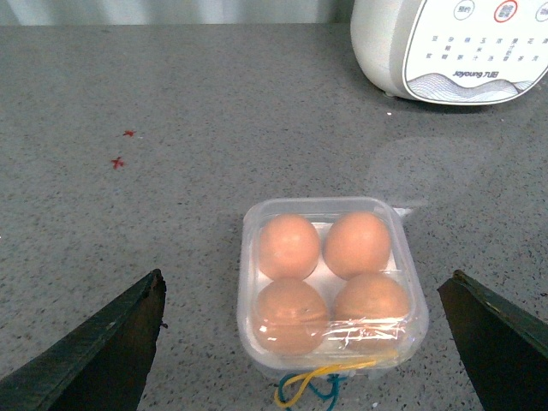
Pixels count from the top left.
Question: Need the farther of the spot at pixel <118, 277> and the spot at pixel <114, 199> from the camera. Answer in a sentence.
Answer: Between the spot at pixel <118, 277> and the spot at pixel <114, 199>, the more distant from the lens is the spot at pixel <114, 199>.

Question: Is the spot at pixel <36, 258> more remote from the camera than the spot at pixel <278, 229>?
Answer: Yes.

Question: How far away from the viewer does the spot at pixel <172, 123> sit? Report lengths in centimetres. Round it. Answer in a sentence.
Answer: The spot at pixel <172, 123> appears at a camera distance of 38 cm.

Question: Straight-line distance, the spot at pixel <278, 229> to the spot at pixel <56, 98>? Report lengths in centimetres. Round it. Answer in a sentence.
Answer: Measured point to point, the spot at pixel <278, 229> and the spot at pixel <56, 98> are 37 cm apart.

